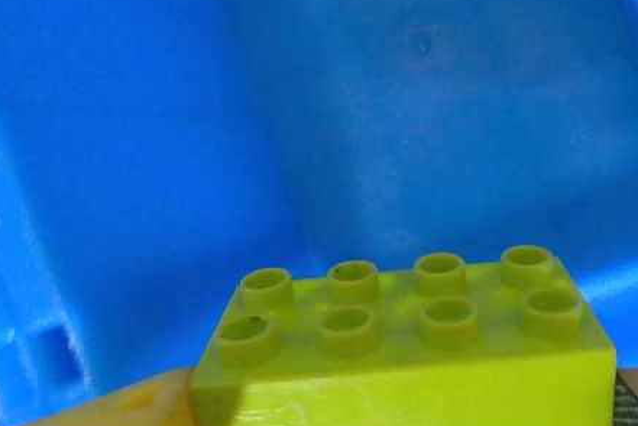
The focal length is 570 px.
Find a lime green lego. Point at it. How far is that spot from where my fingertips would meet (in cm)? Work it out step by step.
Where the fingertips would meet: at (410, 403), depth ≈ 9.3 cm
Lime green lego: at (358, 368), depth ≈ 8.4 cm
Ahead = object depth − fingertip depth = 8.4 − 9.3 = -0.9 cm
Right of the fingertips ≈ -0.8 cm
Down from the fingertips ≈ -0.8 cm
Total distance = √(ahead² + right² + down²) = √((-0.9)² + (-0.8)² + (-0.8)²) = 1.4 cm
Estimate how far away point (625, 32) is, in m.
0.179
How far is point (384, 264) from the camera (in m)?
0.200
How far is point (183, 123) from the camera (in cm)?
15.8
